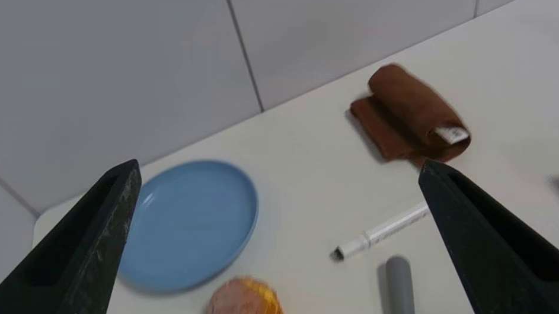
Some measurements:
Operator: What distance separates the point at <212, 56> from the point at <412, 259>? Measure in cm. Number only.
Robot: 37.4
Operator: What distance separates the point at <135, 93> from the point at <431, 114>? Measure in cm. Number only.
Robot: 39.2
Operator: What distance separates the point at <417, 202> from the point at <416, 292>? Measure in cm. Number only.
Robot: 11.2
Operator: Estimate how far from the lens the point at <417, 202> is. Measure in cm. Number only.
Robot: 44.6
